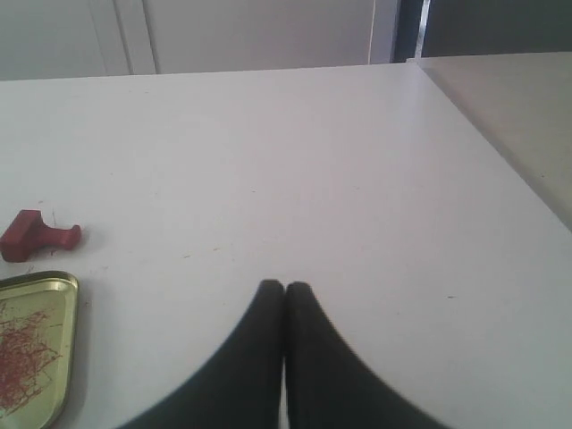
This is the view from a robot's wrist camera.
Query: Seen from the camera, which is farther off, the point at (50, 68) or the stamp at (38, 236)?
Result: The point at (50, 68)
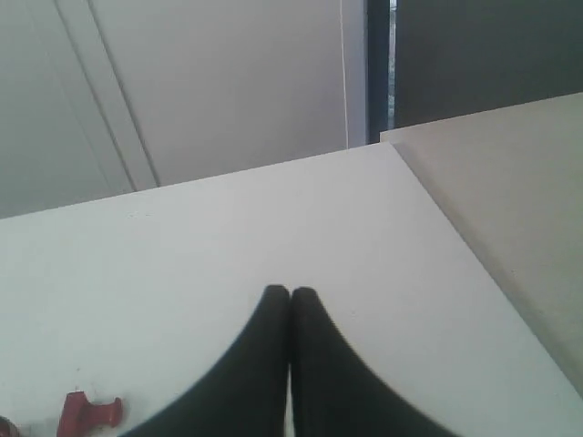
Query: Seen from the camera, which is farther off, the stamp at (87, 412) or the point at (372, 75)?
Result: The point at (372, 75)
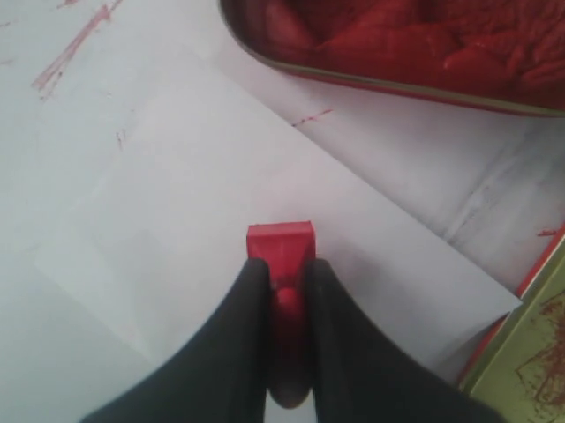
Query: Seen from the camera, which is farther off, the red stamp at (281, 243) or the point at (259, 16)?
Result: The point at (259, 16)
